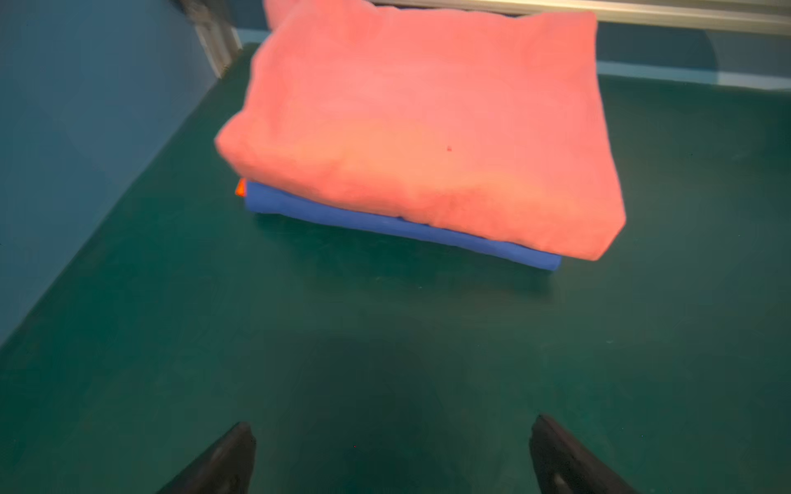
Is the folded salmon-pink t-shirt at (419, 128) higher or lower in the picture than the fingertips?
The folded salmon-pink t-shirt at (419, 128) is higher in the picture.

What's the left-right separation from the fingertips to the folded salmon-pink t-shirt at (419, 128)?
1.9 cm right, roughly.

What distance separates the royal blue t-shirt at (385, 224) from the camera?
The royal blue t-shirt at (385, 224) sits about 19.6 cm away.

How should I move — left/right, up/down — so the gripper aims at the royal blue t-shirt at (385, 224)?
0.2 cm left and 1.9 cm up to line up with the royal blue t-shirt at (385, 224).

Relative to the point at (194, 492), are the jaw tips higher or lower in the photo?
In the photo, the jaw tips appear higher than the point at (194, 492).

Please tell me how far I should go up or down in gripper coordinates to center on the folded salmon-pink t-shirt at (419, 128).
The TCP, moving up or down in the gripper's own frame to center on the folded salmon-pink t-shirt at (419, 128), needs to go 7.9 cm up.

